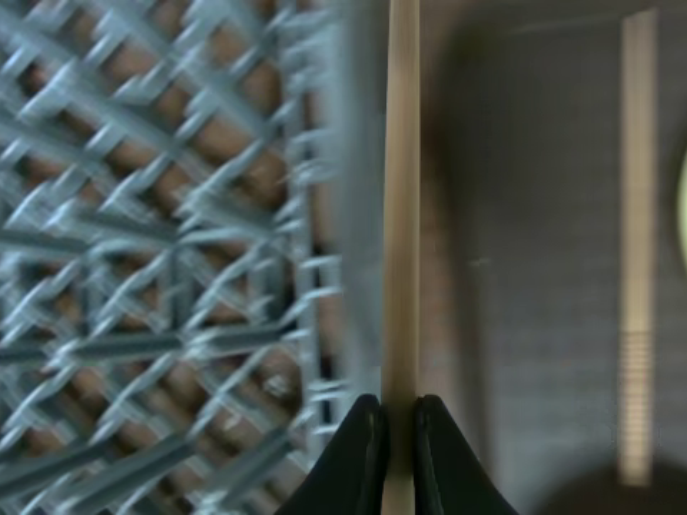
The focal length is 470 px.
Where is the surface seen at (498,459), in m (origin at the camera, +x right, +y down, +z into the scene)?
(0.077, 0.100, 0.222)

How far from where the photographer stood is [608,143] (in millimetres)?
228

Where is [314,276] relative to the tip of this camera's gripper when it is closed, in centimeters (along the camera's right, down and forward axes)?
(-2.3, -2.4, 14.3)

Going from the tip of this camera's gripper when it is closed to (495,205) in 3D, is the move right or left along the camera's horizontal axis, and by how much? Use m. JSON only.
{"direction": "right", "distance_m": 0.071}

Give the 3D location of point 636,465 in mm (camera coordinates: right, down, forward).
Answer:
(142, 101, 210)

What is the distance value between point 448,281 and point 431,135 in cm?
7.9

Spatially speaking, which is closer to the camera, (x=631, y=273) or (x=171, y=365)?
(x=631, y=273)

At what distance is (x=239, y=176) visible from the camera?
253mm

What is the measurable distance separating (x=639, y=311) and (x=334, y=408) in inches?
6.24

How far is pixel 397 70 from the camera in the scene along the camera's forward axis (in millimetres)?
91

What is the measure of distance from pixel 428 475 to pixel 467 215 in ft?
0.626

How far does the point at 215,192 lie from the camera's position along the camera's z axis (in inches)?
9.94

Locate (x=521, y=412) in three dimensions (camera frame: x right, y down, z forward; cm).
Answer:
(8.9, 7.7, 22.3)

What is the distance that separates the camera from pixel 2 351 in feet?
0.884

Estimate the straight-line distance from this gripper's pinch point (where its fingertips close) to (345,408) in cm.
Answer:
13.9

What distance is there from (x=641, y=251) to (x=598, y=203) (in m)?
0.032

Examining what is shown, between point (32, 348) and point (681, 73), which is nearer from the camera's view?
point (681, 73)

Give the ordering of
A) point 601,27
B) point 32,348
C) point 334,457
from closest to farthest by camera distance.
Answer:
point 334,457, point 601,27, point 32,348

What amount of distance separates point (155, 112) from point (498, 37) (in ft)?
0.631

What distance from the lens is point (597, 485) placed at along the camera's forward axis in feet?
0.696

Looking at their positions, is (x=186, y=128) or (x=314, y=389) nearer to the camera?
(x=314, y=389)

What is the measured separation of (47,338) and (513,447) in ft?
0.825

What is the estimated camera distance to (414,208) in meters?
0.091

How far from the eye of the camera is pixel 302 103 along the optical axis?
0.250m

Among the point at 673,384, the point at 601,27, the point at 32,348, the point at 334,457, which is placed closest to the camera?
the point at 334,457

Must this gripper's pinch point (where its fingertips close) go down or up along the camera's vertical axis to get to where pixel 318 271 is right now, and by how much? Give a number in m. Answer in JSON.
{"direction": "up", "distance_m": 0.027}

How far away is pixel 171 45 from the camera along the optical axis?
0.269 m
